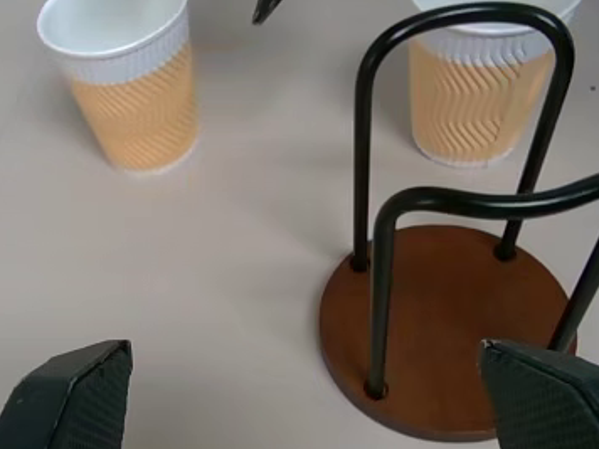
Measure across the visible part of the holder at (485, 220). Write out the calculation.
Physical span ≈ 15.4 cm
Edges: (450, 440), (520, 5)
Apparent span = sqrt((520 - 450)^2 + (440 - 5)^2) = 441 px
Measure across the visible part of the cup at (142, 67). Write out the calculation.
Physical span ≈ 6.0 cm
Edges: (66, 74), (190, 64)
Apparent span = sqrt((190 - 66)^2 + (74 - 64)^2) = 124 px
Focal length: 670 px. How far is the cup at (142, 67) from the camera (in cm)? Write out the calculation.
Distance from the camera = focal length * physical span / apparent span = 670 * 6.0 / 124 = 32.4 cm
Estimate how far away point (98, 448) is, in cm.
8.6
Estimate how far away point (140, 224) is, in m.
0.347
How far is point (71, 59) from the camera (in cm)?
29.9
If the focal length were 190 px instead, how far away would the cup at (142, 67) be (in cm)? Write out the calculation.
Distance from the camera = focal length * physical span / apparent span = 190 * 6.0 / 124 = 9.2 cm
